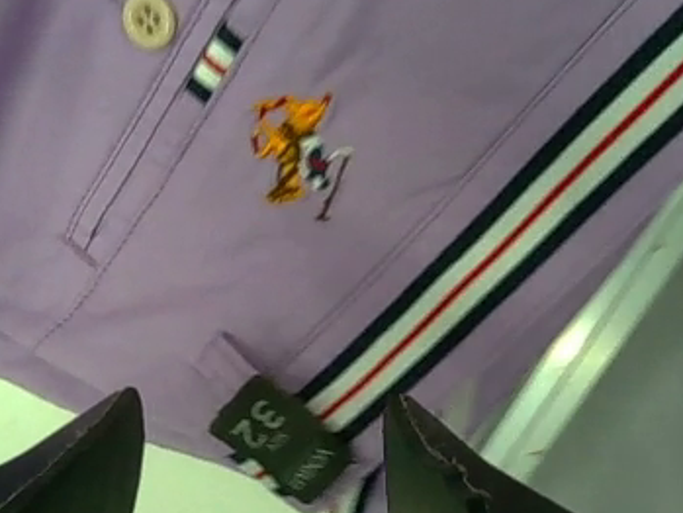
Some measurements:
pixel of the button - [147, 20]
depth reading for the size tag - 20.0 centimetres
